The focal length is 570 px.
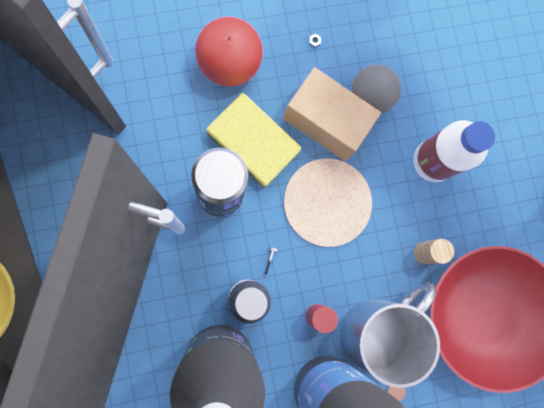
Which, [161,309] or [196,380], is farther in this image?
[161,309]

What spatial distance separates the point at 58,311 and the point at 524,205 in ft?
1.86

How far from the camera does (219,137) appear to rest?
0.64m

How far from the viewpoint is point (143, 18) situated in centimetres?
67.7

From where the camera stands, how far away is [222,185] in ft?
1.73

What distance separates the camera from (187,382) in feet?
1.40

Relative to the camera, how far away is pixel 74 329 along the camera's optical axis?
373 mm

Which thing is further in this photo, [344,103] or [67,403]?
[344,103]

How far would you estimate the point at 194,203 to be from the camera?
0.66m

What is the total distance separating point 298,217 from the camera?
2.165 ft

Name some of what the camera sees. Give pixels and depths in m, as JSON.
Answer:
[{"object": "bottle", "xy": [249, 301], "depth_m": 0.537}, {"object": "bowl", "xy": [492, 319], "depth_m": 0.665}, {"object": "mug", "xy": [393, 338], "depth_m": 0.652}, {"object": "cylinder", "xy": [321, 318], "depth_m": 0.601}]

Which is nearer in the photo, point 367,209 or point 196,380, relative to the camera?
point 196,380

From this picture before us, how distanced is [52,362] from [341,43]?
506 mm

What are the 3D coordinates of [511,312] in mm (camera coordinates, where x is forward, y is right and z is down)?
(667, 281, 127)

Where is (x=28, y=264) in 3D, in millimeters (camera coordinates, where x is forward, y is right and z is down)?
(625, -267, 66)

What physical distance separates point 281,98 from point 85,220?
1.293ft

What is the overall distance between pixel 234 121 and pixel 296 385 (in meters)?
0.30

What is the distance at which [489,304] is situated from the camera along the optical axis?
666 millimetres
